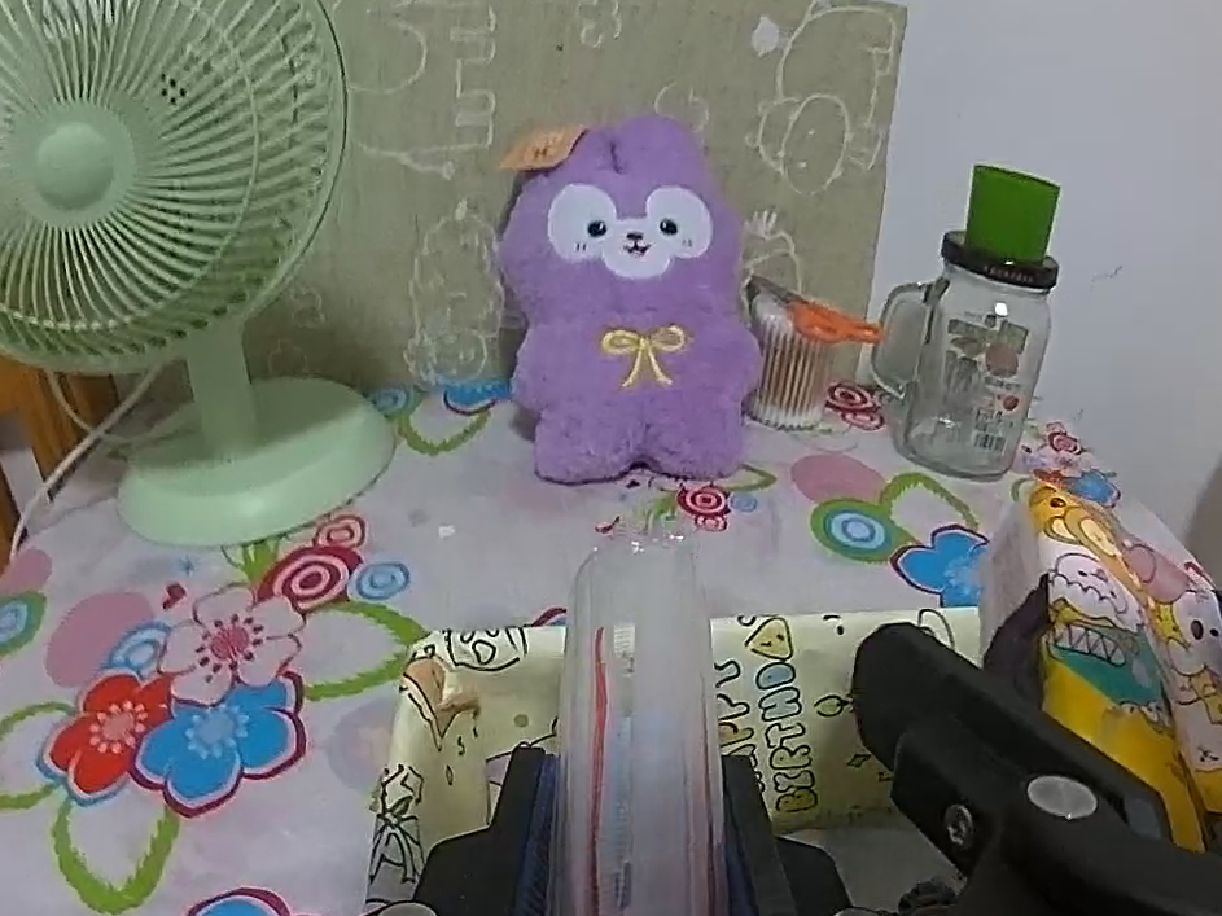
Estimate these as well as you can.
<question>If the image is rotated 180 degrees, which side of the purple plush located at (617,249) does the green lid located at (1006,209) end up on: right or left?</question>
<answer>left</answer>
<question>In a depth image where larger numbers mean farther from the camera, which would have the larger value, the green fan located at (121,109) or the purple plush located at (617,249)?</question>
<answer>the purple plush</answer>
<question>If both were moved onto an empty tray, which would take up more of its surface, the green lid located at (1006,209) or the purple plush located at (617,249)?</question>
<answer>the purple plush</answer>
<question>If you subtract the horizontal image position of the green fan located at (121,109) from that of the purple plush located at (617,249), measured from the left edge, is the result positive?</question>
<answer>yes</answer>
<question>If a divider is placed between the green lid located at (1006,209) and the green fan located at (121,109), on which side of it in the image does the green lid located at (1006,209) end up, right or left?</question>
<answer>right</answer>
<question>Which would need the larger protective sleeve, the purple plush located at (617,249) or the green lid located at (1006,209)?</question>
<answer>the purple plush</answer>
